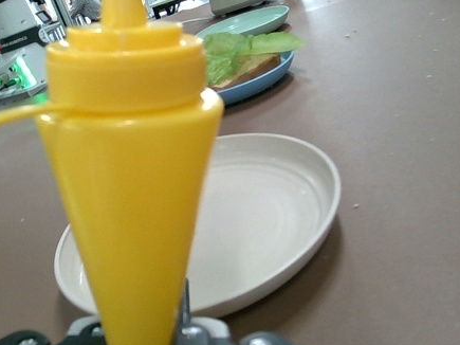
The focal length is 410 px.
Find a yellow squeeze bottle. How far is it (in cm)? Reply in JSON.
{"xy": [129, 146], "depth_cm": 7.6}
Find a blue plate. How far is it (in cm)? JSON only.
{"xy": [251, 88], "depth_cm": 49.0}
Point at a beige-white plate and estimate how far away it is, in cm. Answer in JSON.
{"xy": [270, 200], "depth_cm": 29.1}
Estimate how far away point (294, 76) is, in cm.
52.9
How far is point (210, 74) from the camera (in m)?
0.555
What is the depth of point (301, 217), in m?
0.259
